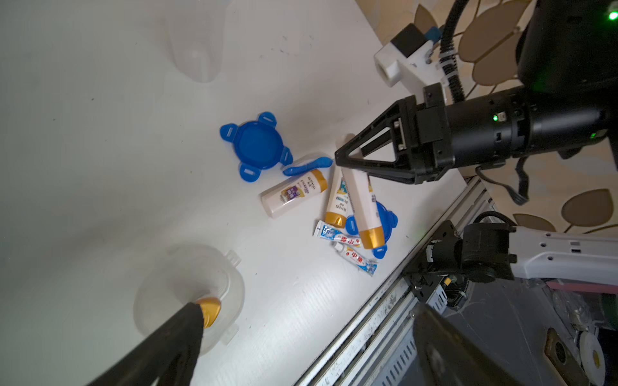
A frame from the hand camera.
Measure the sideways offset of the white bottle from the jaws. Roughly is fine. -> Close to 6 cm to the right.
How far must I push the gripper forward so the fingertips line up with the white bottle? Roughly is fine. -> That'd be 16 cm.
